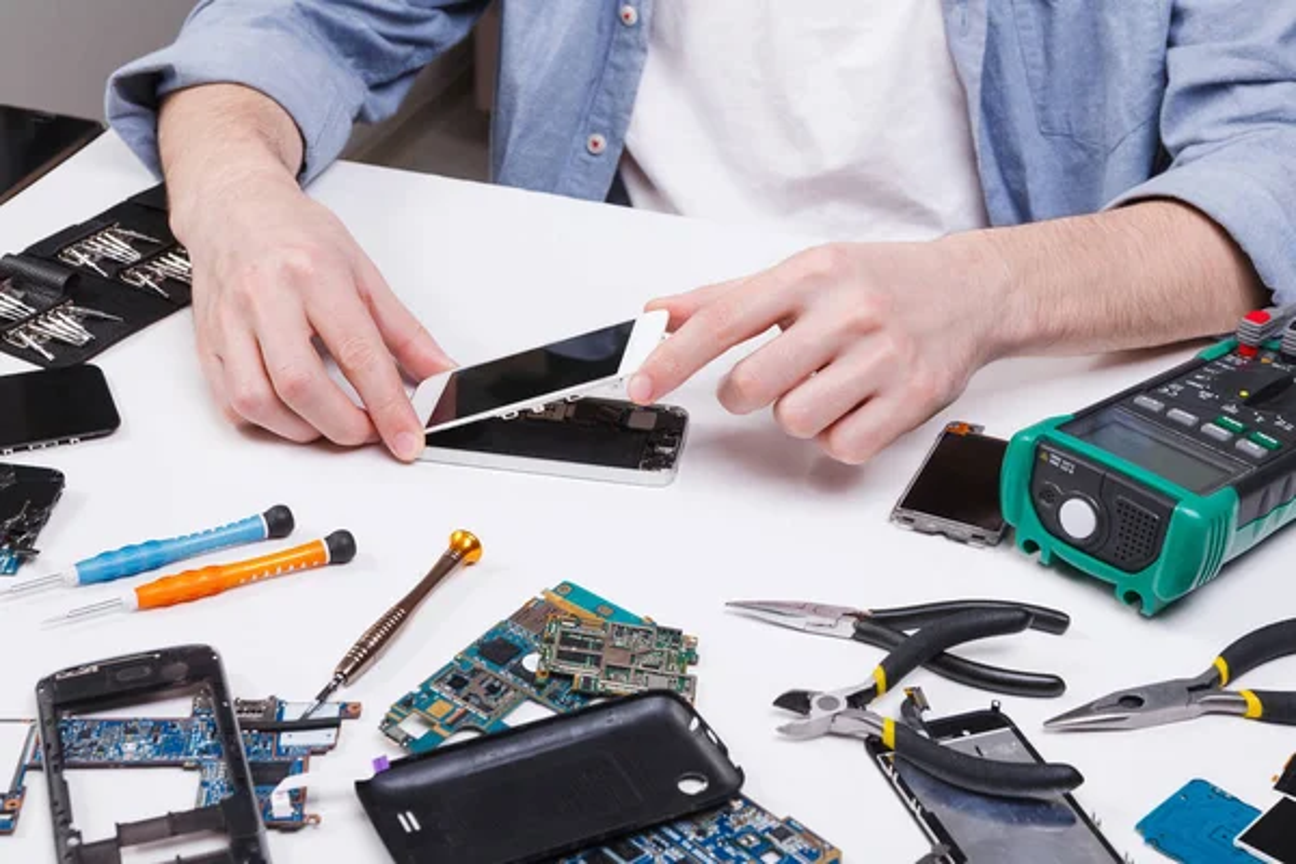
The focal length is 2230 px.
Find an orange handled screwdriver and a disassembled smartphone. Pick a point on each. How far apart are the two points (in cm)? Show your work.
Orange handled screwdriver: pixel (223, 577), depth ≈ 103.9 cm
Disassembled smartphone: pixel (573, 441), depth ≈ 114.6 cm
Gap in the image plane ≈ 17.2 cm
Depth gap = 114.6 - 103.9 = 10.7 cm
Total distance = √(gap in the image plane² + depth gap²) = √(17.2² + 10.7²) = 20.3 cm
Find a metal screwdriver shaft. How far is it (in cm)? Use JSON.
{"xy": [398, 616], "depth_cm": 102.3}
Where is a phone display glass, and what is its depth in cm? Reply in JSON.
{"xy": [532, 374], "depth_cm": 112.5}
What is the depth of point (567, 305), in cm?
127.7
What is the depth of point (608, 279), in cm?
130.8
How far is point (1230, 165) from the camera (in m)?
1.28
